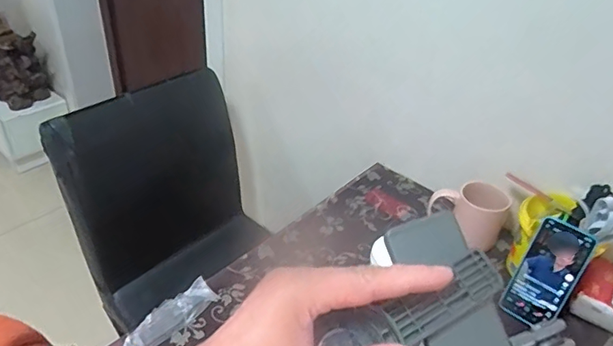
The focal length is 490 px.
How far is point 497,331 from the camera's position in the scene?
0.805 ft

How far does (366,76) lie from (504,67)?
1.012 ft

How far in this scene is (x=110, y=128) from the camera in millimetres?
1086

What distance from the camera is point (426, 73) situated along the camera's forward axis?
1.062m

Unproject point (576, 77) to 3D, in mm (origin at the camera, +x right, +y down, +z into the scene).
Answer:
(502, -177, 902)

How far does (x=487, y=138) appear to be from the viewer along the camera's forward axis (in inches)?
39.54

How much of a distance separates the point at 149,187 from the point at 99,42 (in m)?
1.514

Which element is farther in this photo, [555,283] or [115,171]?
[115,171]

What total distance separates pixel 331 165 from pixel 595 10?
24.42 inches

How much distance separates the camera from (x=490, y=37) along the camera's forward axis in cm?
98.1

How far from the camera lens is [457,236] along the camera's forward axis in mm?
255

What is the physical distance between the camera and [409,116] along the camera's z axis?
1088mm

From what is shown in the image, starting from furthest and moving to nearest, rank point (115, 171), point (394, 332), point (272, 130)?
point (272, 130)
point (115, 171)
point (394, 332)

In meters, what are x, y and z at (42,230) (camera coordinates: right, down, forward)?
(-1.041, 0.225, 1.915)

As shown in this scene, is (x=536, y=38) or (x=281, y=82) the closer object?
(x=536, y=38)

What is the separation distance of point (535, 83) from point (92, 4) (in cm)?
209.5

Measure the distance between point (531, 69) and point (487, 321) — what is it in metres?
0.830

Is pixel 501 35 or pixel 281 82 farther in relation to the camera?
pixel 281 82

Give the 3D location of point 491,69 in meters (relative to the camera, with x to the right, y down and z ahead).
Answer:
(0.377, -0.211, 0.988)

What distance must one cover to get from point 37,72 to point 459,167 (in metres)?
1.798

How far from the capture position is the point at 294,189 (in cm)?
123.0

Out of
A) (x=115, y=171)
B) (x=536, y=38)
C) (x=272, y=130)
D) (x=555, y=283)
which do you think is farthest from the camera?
(x=272, y=130)

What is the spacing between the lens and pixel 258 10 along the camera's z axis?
1.238m
